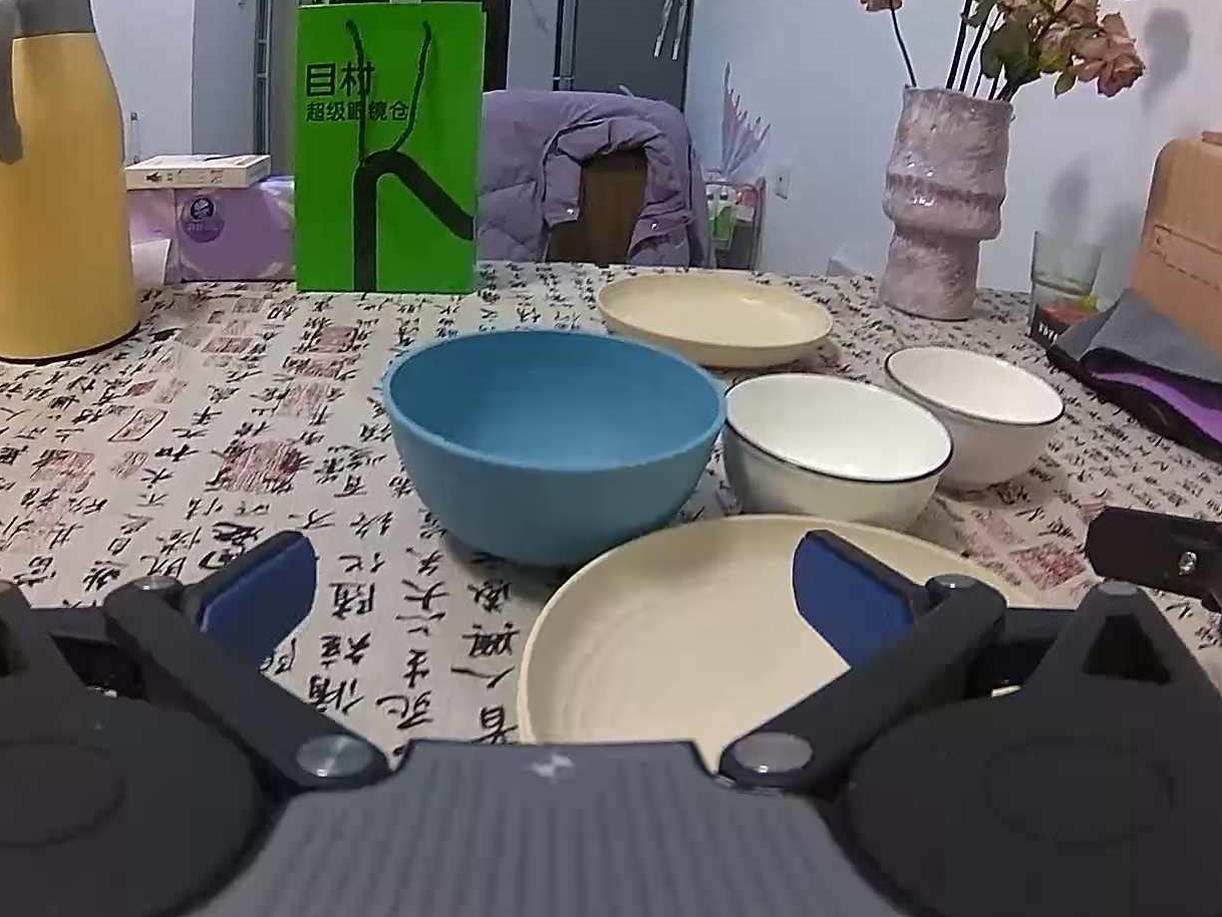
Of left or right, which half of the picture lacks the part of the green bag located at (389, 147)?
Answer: Right.
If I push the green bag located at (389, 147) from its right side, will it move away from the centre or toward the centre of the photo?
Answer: Away from the centre.
